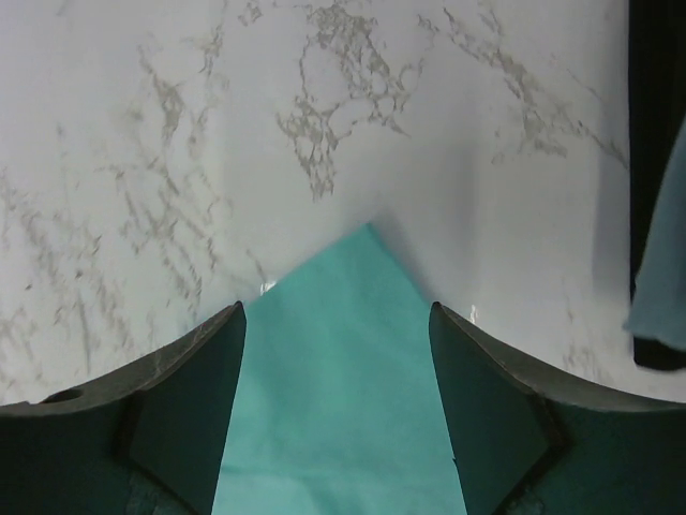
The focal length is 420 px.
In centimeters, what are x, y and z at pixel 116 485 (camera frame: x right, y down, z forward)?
(-3.6, 3.6, 6.7)

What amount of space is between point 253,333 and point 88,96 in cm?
16.1

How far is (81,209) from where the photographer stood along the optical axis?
0.240m

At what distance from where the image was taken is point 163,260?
0.234 meters

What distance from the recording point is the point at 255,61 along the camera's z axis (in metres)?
0.213

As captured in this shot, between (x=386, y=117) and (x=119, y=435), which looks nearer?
(x=119, y=435)

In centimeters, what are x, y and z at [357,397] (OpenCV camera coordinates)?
(0.9, 7.4, 22.2)

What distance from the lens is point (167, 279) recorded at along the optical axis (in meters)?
0.235

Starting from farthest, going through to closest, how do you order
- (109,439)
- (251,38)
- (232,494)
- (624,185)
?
(232,494) > (251,38) > (624,185) > (109,439)

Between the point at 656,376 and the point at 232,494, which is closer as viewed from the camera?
the point at 656,376

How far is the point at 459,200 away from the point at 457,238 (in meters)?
0.019

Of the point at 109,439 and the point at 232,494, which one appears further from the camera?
the point at 232,494

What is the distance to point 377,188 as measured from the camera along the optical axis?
0.686 feet

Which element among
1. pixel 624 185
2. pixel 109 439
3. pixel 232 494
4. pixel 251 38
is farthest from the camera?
pixel 232 494

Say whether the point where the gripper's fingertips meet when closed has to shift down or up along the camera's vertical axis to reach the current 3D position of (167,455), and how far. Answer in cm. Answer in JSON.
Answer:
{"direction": "down", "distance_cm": 1.9}

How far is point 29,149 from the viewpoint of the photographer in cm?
24.2

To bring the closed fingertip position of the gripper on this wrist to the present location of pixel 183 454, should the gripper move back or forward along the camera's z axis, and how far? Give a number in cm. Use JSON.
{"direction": "back", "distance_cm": 5.6}

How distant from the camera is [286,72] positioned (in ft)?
0.692

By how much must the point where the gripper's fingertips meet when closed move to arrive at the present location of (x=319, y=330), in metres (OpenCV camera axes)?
(-0.009, 0.017, 0.073)

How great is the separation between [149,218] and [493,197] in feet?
0.601

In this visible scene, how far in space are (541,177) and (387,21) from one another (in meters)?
0.104

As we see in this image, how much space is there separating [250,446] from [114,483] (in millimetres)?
185

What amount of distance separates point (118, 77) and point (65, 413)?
0.223m

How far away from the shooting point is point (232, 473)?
23.8 cm

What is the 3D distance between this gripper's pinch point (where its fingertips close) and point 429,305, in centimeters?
7.7

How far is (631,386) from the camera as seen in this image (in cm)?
19.8

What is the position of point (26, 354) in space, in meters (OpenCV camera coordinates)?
(-0.196, 0.060, 0.258)
